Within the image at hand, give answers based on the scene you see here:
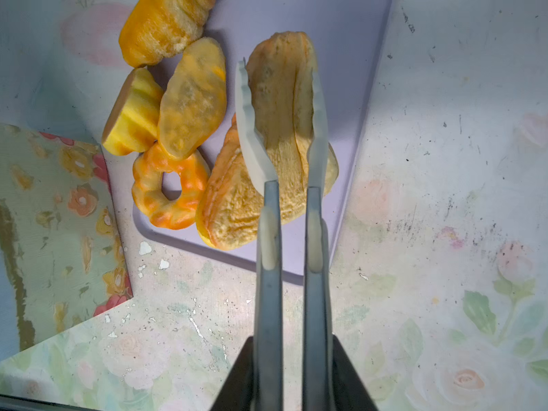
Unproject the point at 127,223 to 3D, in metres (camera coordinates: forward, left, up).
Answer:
(0.341, 0.207, -0.025)

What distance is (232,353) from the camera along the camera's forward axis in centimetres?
31.4

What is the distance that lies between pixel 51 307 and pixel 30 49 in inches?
13.10

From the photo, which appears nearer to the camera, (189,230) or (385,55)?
(385,55)

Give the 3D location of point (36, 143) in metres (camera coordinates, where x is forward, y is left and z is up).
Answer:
(0.263, 0.249, 0.061)

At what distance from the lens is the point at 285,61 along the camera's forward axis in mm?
149

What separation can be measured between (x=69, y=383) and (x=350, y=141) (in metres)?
0.556

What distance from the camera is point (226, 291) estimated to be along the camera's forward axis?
1.021 feet

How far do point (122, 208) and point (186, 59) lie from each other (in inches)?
8.21

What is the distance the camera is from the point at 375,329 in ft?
0.875

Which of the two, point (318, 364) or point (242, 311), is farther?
point (242, 311)

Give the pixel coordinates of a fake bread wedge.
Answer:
[282, 121]

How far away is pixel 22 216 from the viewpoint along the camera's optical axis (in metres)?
0.229

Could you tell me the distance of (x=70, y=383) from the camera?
38.7 centimetres

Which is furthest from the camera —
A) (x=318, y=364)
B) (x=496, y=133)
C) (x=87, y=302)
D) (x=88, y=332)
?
(x=88, y=332)

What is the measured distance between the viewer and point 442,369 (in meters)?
0.252

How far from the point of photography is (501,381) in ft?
0.780

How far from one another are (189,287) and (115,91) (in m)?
0.265
